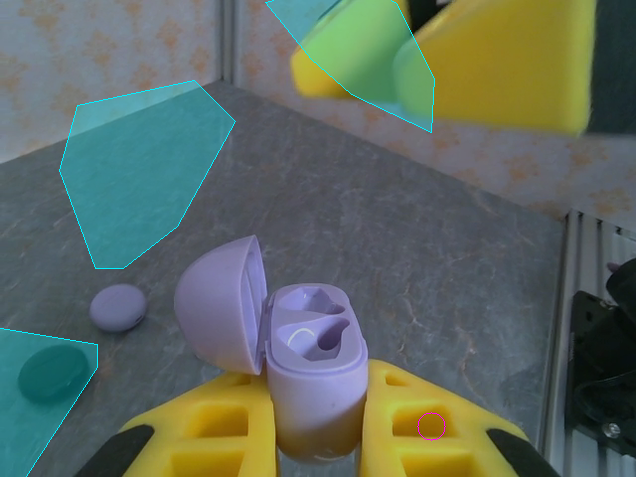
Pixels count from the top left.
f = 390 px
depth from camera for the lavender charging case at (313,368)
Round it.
~7 centimetres
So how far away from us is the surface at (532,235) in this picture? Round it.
~58 centimetres
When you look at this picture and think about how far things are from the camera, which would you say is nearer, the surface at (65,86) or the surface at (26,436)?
the surface at (26,436)
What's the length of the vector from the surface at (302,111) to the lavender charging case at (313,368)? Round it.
~80 centimetres
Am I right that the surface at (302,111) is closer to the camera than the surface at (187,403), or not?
nope
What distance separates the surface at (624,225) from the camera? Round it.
~63 centimetres
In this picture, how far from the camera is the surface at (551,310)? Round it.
~48 centimetres
